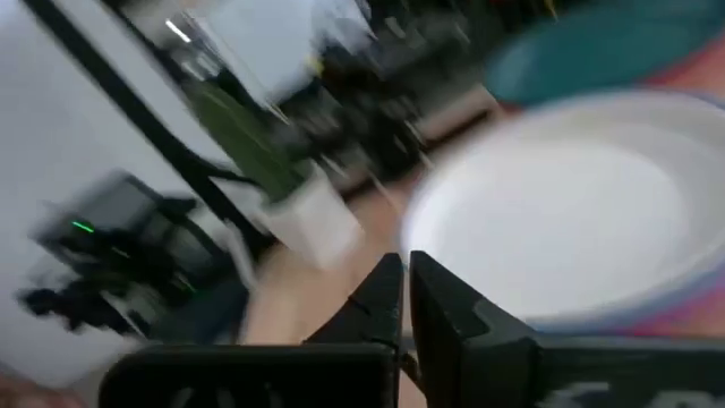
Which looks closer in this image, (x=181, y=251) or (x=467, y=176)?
(x=467, y=176)

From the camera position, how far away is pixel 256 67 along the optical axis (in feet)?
10.674

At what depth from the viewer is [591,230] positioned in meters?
0.208

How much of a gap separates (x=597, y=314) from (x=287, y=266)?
0.637 metres

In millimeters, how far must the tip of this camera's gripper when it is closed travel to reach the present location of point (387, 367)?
74

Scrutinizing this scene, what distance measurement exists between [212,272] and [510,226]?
0.798 meters

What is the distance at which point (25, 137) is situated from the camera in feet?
6.928

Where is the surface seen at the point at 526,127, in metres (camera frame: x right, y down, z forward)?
(0.127, -0.063, 0.295)

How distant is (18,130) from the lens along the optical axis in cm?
209.3

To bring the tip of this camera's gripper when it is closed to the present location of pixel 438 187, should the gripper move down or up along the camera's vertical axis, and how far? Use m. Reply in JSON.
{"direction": "up", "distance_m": 0.032}

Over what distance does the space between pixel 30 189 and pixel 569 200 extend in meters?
2.930

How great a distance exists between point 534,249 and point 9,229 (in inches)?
119.76

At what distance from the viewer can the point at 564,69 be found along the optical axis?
357 millimetres

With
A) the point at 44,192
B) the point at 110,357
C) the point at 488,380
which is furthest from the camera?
the point at 110,357

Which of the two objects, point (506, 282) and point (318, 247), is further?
point (318, 247)

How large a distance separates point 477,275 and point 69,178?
278.9cm

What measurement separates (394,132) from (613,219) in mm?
580

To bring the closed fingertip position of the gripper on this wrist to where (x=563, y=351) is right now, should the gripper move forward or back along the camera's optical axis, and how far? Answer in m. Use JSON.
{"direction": "back", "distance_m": 0.074}

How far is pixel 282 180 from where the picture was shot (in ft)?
2.006

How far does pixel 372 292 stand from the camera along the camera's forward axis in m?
0.077

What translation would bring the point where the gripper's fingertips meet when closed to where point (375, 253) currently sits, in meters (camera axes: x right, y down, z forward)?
(-0.001, 0.060, 0.489)

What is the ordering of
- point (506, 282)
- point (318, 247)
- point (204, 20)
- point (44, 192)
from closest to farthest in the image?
point (506, 282)
point (318, 247)
point (44, 192)
point (204, 20)

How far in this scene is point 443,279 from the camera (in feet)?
0.278

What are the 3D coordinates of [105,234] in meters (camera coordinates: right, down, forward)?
(-0.555, 0.061, 0.764)

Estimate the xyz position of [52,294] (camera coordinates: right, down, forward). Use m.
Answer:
(-0.577, 0.162, 0.660)

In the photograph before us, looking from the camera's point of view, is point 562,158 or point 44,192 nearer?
point 562,158

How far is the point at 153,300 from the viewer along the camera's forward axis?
87.4cm
